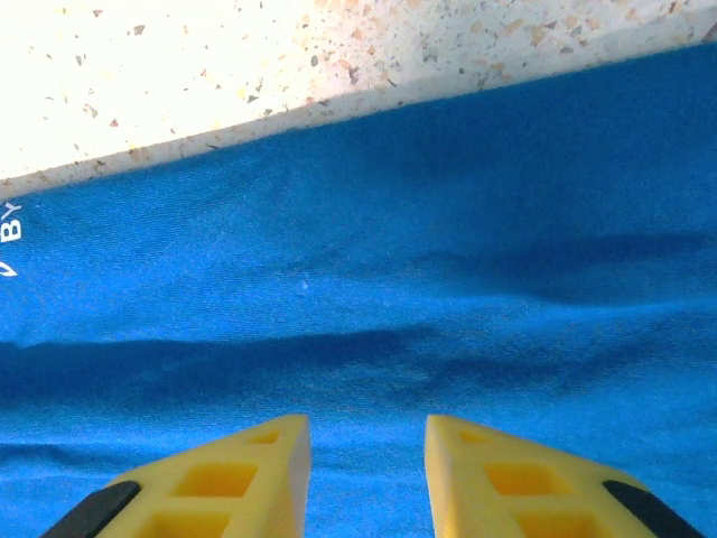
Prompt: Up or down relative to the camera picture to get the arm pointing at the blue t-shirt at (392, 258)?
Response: Up

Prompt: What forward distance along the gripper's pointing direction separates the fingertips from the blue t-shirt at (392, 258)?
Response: 3.7 centimeters

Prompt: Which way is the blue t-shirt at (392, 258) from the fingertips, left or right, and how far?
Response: 0.7 centimeters right

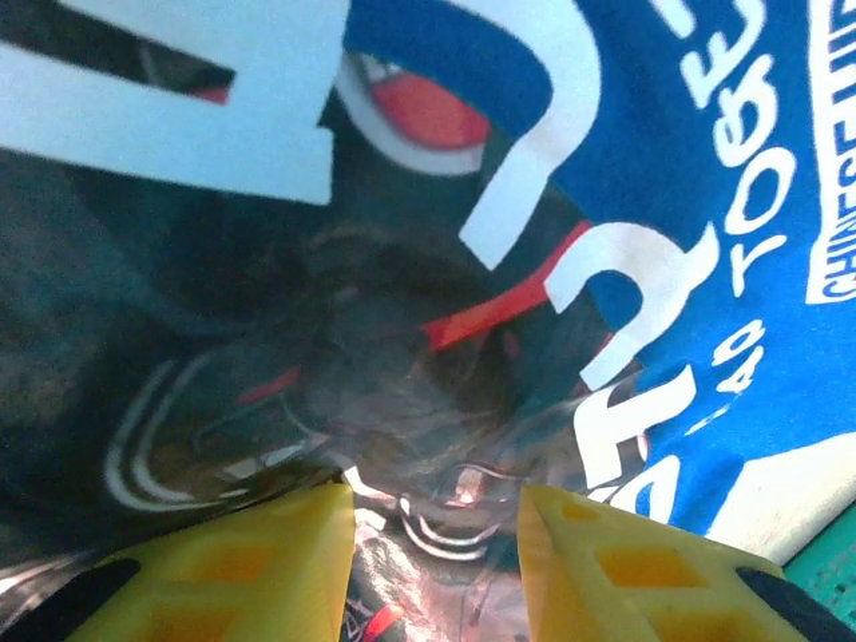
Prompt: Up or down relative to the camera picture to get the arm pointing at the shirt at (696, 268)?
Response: Up

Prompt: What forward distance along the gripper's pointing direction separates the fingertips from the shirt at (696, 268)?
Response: 3.4 centimeters

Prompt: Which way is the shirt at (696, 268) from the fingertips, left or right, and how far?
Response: 5.4 centimeters right

